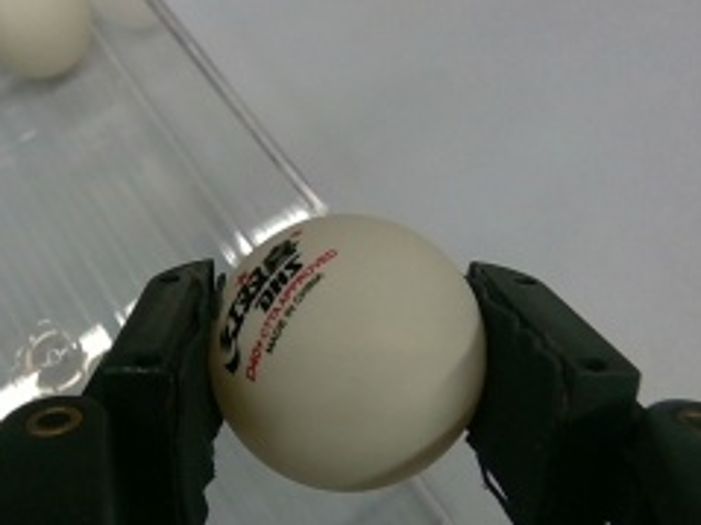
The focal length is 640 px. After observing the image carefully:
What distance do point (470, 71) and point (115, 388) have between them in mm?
221

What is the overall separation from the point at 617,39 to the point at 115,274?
0.695 ft

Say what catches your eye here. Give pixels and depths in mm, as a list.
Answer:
- white ping-pong ball (344,347): 71 mm

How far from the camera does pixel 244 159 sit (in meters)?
0.232

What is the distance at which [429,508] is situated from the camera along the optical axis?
0.649ft

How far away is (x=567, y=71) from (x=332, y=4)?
9.5cm

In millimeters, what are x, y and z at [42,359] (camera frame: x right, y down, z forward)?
(-103, 32, 201)

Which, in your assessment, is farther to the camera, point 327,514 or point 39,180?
point 39,180

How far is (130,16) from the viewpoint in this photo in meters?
0.249

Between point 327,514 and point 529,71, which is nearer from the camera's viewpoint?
point 327,514

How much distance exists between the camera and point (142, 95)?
0.237 meters

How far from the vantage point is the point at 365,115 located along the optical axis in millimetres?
243

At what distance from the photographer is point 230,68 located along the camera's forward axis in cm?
24.5

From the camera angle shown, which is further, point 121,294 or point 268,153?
point 268,153

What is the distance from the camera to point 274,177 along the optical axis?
0.759 ft

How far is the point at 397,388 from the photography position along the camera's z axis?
2.79 inches

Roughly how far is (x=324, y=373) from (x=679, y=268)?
201 millimetres

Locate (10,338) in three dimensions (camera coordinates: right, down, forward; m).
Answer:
(-0.114, 0.026, 0.202)
